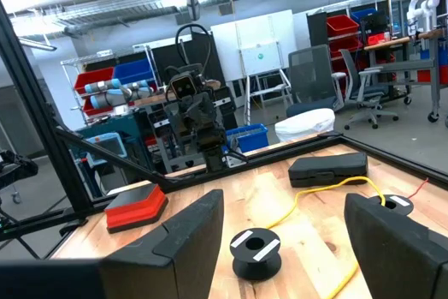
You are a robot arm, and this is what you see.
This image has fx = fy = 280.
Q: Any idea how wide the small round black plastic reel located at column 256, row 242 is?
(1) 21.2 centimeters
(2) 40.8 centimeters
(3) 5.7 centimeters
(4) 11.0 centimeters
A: 3
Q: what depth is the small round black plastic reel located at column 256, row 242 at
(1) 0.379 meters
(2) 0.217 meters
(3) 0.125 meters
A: 1
